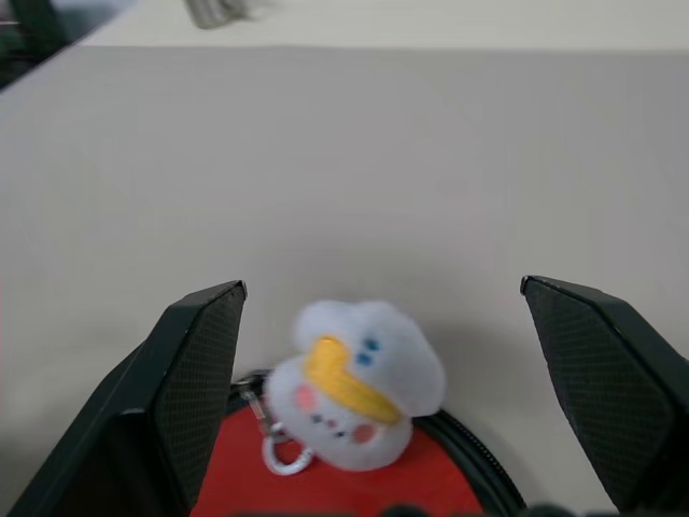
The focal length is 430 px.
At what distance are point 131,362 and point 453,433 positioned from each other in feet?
0.464

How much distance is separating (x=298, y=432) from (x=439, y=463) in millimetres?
58

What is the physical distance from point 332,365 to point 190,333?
85 mm

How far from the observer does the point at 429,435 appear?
0.562 ft

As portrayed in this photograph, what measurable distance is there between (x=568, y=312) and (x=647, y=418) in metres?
0.026

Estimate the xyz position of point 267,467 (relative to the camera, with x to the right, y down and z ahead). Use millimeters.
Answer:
(-29, 85, 171)

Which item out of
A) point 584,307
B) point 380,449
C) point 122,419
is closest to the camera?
point 122,419

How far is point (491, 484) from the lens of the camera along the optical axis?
15.9 centimetres

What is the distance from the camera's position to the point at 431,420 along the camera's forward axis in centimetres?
17.4

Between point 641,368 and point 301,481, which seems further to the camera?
point 301,481

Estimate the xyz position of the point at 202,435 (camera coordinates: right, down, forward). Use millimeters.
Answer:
(-24, 31, 75)

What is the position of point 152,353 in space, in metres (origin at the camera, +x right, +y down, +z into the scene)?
(-0.030, 0.015, 0.067)

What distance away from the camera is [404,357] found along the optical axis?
15.1 cm

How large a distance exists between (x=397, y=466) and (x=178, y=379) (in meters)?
0.129

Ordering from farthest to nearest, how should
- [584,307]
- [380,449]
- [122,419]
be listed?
[380,449]
[584,307]
[122,419]

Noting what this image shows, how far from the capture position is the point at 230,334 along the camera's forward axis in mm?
95

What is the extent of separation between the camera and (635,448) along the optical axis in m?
0.065

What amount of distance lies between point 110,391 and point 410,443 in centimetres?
13.7

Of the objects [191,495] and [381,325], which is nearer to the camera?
[191,495]

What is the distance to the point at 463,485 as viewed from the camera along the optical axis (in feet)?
0.524

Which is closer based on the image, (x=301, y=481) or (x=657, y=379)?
(x=657, y=379)

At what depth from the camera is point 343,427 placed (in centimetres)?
14.8

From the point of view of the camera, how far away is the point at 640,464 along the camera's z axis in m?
0.064
